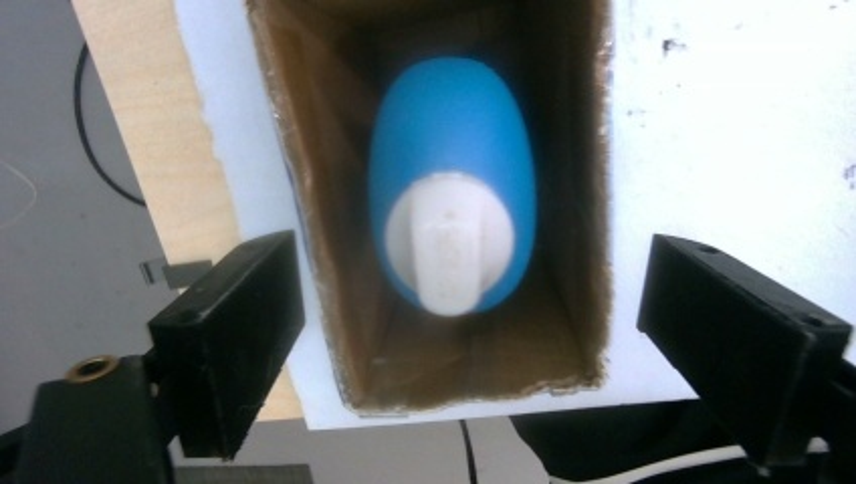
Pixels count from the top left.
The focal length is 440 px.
1. With the gripper opened to 2 in, will the white cap fit between the fingers? Reply YES or NO.
YES.
2. i need the depth for the box
Answer in inches. Use a full sentence.
The box is at a depth of 7.2 in.
3. Quick one: depth of the white cap, in inches? Use a full sentence.
The white cap lies at roughly 4.0 in from the camera.
